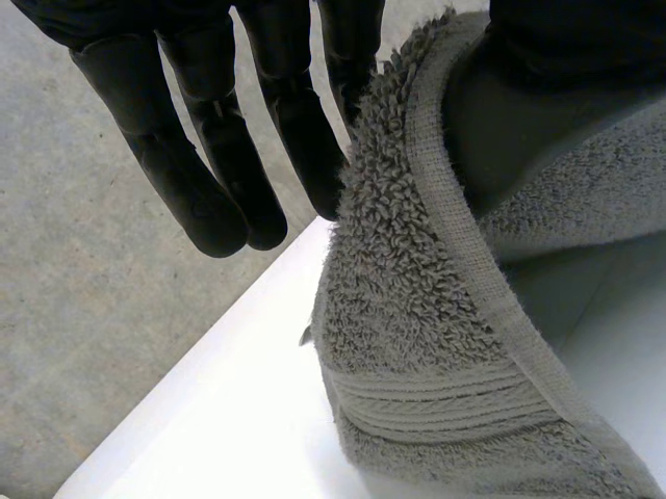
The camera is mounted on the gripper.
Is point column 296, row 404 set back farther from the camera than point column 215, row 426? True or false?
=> False.
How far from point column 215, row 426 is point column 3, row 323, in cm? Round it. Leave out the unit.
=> 36
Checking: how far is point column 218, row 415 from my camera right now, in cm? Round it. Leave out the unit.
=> 42
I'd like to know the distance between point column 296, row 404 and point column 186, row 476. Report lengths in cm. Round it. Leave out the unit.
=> 13
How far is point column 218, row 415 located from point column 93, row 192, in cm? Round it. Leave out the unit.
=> 38
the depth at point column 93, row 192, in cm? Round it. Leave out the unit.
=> 58
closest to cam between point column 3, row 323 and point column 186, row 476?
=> point column 186, row 476
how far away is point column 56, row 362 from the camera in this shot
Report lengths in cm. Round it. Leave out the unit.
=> 57
